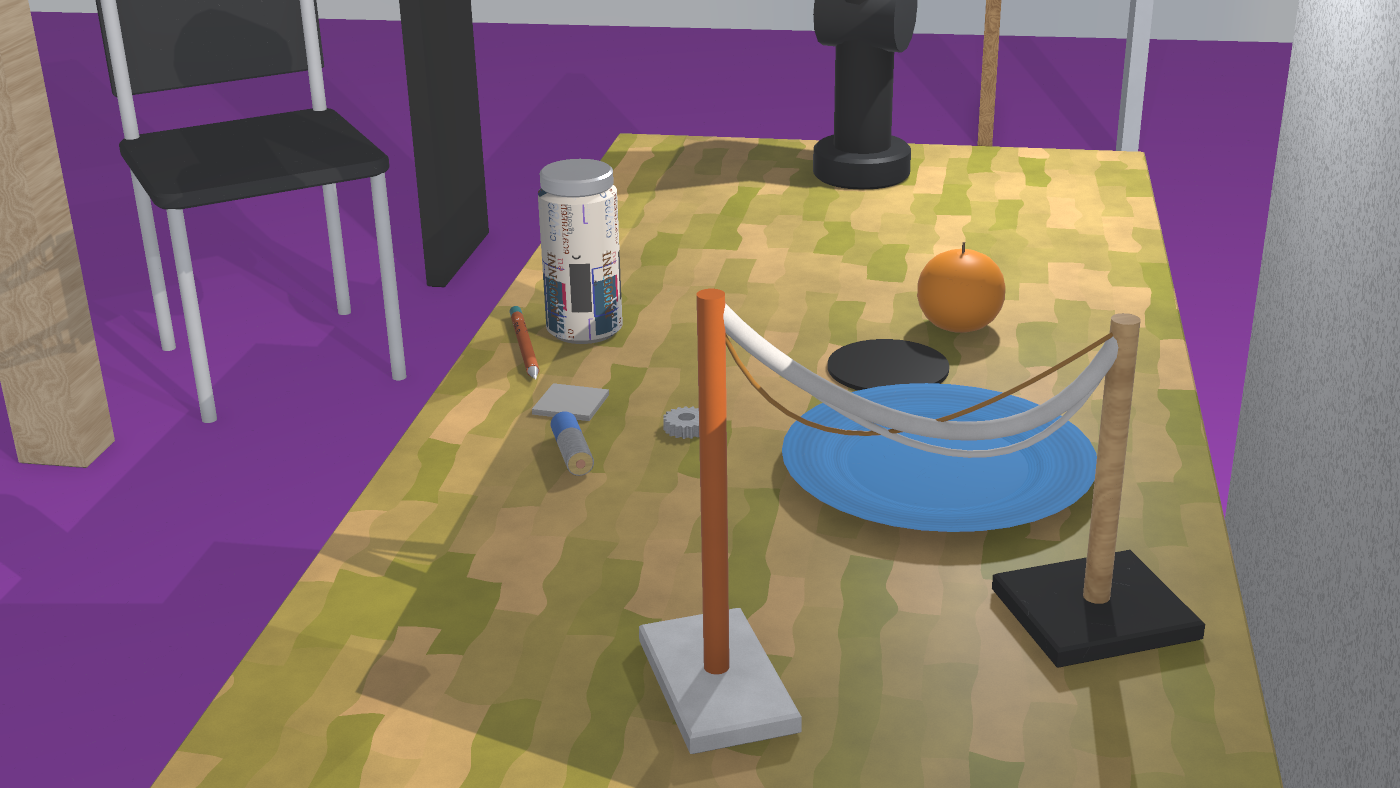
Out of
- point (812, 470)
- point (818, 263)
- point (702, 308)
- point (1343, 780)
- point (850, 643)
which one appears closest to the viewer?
point (702, 308)

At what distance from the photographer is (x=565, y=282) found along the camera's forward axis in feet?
4.718

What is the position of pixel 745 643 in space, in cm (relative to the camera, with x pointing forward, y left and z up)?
(102.3, -2.8, -15.5)

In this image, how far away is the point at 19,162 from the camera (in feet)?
8.994

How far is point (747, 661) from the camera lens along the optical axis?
1.006 metres

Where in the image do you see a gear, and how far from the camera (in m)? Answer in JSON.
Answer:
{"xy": [682, 422], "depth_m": 1.305}

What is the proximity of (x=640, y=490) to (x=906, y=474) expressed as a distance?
20.0cm

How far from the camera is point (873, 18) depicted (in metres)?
1.747

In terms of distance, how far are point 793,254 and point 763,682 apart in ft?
2.428

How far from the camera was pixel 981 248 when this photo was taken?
5.448 ft

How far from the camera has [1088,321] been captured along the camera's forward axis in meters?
1.493

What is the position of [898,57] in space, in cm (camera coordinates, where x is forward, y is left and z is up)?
(548.2, -66.1, 112.0)

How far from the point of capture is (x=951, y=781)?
3.036 feet

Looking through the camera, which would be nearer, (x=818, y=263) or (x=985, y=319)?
(x=985, y=319)

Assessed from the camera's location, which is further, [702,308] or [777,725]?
[777,725]

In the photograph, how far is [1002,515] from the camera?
3.817 feet

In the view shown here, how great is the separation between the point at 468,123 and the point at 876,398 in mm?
2671

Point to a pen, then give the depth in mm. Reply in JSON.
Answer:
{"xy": [524, 342], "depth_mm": 1447}

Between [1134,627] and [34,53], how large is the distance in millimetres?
2321
